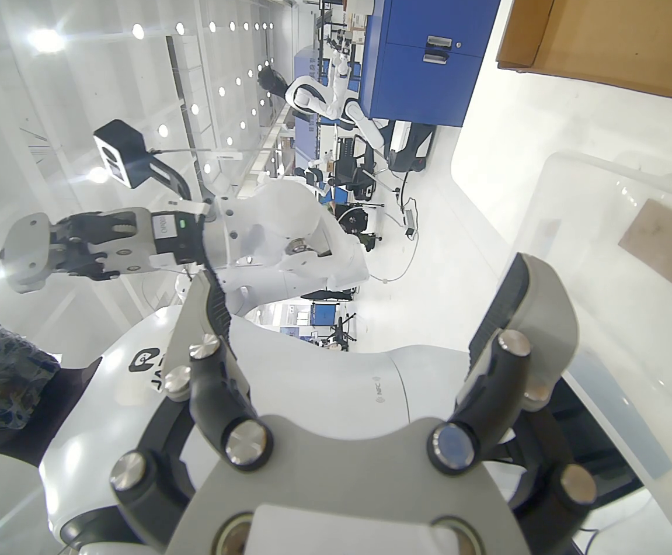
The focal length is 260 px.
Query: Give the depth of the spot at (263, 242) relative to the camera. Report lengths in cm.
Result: The camera sees the spot at (263, 242) at a depth of 31.1 cm.
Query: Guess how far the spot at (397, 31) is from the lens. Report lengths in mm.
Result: The distance from the camera to the spot at (397, 31) is 940 mm.
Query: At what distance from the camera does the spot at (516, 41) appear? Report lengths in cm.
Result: The spot at (516, 41) lies at roughly 34.2 cm from the camera.
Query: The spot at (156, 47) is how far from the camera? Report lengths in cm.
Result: From where the picture was taken, the spot at (156, 47) is about 345.4 cm away.
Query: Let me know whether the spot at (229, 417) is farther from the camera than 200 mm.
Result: no
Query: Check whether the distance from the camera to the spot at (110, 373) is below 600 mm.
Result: yes
